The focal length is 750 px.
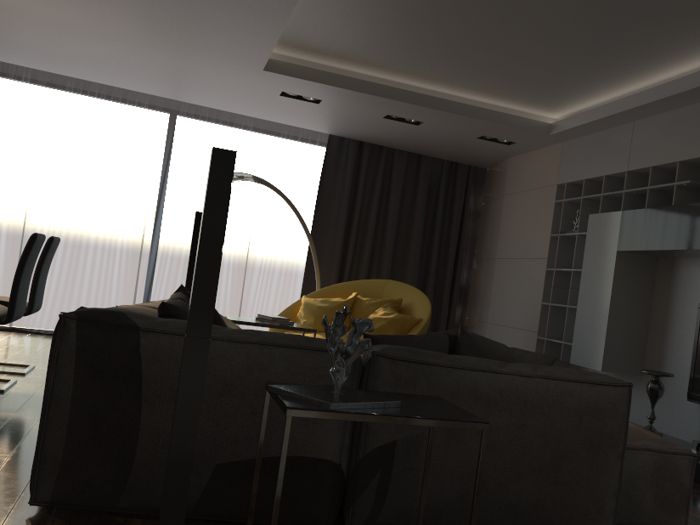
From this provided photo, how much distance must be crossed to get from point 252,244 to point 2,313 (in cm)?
389

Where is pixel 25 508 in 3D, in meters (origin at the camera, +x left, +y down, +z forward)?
(1.10, 0.85, 2.69)

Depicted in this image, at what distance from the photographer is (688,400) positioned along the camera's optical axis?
5.01 m

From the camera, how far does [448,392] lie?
2726mm

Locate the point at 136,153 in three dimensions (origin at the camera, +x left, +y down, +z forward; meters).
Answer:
(2.20, -1.13, 8.12)

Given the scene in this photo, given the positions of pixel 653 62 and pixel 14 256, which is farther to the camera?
pixel 14 256

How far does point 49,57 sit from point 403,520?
18.5 ft

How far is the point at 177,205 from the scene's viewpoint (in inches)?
324

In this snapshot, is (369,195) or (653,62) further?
(369,195)

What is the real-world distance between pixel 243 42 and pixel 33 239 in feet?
6.38

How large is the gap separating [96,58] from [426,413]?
5.41 m

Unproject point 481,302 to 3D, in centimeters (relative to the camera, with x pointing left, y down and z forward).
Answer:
(-148, 46, 832)

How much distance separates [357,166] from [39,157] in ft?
10.6

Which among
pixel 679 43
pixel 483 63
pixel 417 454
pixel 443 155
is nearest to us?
pixel 417 454

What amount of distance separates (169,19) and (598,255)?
3.67 metres

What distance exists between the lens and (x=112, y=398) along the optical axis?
2.63 m

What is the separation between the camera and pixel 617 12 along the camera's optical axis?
13.9 ft

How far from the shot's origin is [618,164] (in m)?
5.87

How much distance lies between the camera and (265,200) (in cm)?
858

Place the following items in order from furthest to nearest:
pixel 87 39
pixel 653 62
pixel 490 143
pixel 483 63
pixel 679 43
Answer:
pixel 490 143, pixel 87 39, pixel 483 63, pixel 653 62, pixel 679 43

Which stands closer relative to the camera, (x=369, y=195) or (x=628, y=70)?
(x=628, y=70)

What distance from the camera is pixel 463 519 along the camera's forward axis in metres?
2.71

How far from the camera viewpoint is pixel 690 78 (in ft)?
15.7
